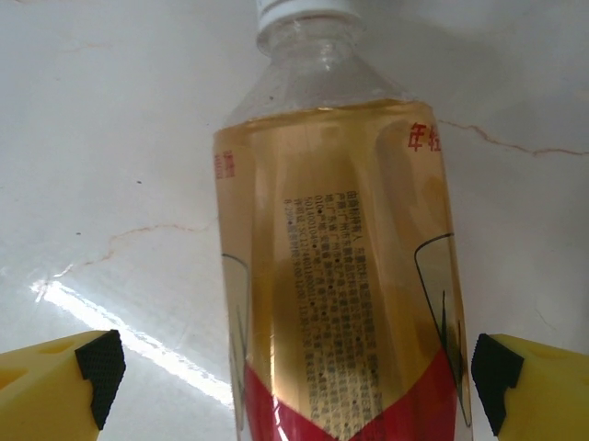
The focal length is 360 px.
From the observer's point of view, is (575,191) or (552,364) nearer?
(552,364)

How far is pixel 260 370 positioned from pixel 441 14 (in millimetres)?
138

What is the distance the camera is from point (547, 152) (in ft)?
0.450

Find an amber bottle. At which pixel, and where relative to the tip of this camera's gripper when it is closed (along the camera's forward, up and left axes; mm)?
[340,266], offset (-13, 23, -9)

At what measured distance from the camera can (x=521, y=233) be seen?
0.142m

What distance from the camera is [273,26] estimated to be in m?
0.098

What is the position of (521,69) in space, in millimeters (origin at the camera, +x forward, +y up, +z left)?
(134, 57, -86)

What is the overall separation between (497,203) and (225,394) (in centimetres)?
13.8

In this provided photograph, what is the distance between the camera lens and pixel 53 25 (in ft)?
0.464

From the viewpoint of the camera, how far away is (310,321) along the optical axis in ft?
0.272

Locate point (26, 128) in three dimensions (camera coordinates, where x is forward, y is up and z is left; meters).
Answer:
(0.147, 0.038, 0.110)

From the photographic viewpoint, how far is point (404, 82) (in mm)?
137

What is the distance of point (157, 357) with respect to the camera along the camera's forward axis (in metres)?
0.156

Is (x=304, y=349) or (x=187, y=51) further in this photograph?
(x=187, y=51)

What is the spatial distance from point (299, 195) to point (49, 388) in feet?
0.204

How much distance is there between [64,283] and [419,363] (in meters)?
0.146

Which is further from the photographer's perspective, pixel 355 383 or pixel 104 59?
pixel 104 59

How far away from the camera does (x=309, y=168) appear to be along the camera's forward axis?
80 millimetres
